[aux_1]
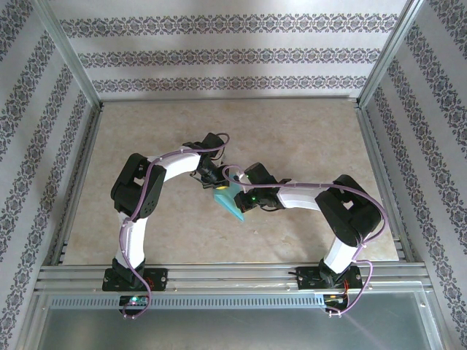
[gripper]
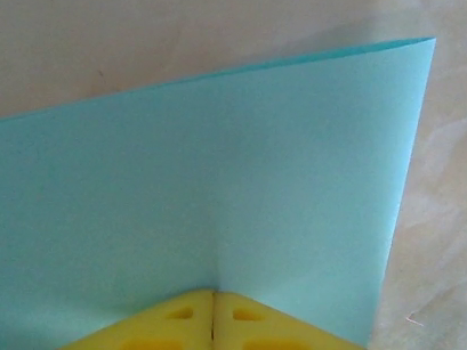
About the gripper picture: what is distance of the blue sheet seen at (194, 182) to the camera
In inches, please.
3.1
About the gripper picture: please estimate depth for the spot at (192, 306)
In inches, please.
3.3
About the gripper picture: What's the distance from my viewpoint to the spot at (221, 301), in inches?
3.4
